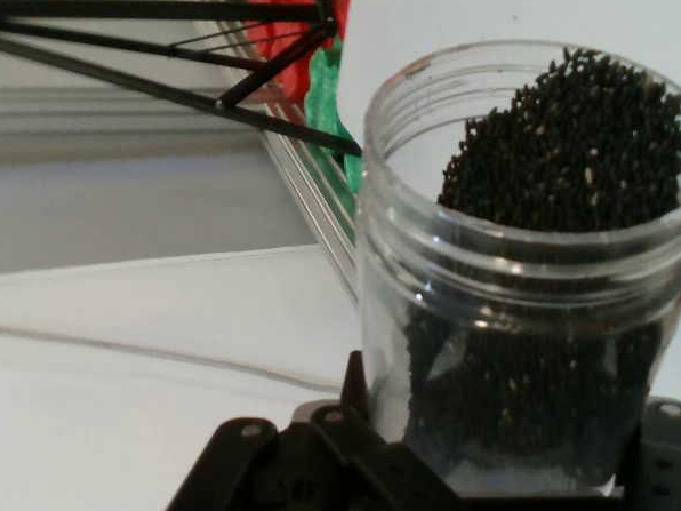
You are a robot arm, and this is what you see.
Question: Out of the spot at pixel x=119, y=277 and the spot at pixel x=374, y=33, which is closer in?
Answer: The spot at pixel x=374, y=33.

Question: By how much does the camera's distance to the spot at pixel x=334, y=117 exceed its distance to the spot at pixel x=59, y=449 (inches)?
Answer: About 11.6 in.

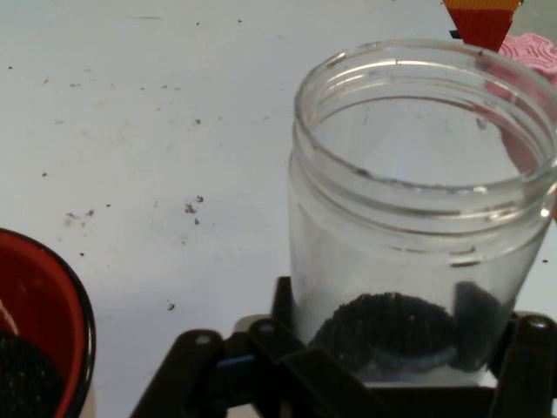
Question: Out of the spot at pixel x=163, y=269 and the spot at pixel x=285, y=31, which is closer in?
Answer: The spot at pixel x=163, y=269.

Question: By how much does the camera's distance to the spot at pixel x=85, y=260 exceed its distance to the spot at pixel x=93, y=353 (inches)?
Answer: About 4.1 in.

